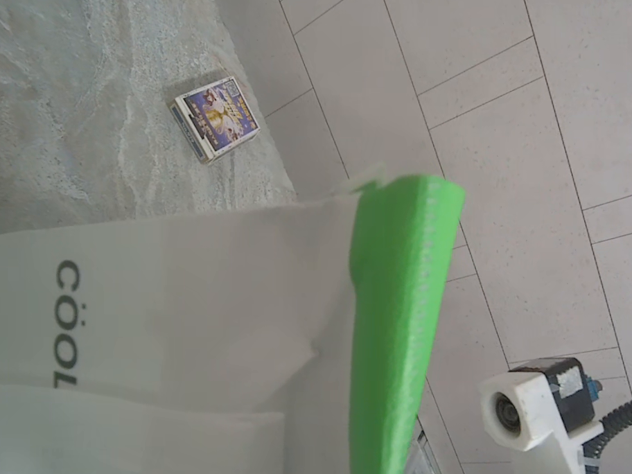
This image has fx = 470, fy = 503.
Query: depth of the point at (x=137, y=86)
Result: 0.452 meters
Query: depth of the point at (x=490, y=366)
Result: 0.573 meters
Query: depth of the point at (x=402, y=428)
Result: 0.076 meters
Query: depth of the point at (x=440, y=190)
Result: 0.080 meters
